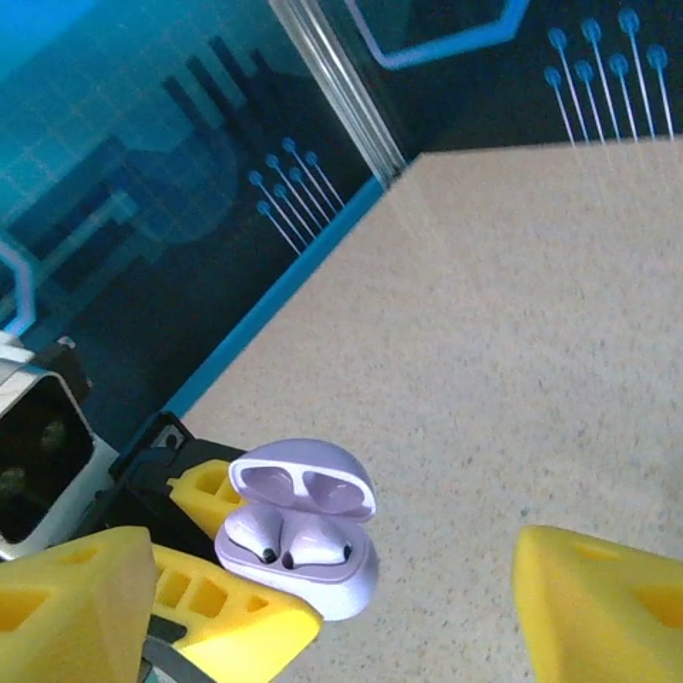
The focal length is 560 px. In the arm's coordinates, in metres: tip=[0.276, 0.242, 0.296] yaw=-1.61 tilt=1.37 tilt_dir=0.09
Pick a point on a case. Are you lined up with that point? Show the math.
Case: at (343, 576)
Spot straight below the gripper: below the image
Offset right in the image: about -0.027 m
Offset up in the image: about 0.025 m
Image right, in the arm's axes = (cos(yaw), sin(yaw)) = (cos(-1.61), sin(-1.61)) = (-0.039, -0.999)
Image up, in the arm's axes = (-sin(yaw), cos(yaw)) = (0.999, -0.039)
Move = offset right * image right + offset up * image up = -0.027 * (-0.039, -0.999) + 0.025 * (0.999, -0.039) = (0.026, 0.026) m
New position = tip + move = (0.276, 0.242) + (0.026, 0.026) = (0.302, 0.268) m
Distance to move = sqrt(0.026^2 + 0.026^2) = 0.037 m
Lined up (within 0.02 m)? 0.037 >= 0.02, so no
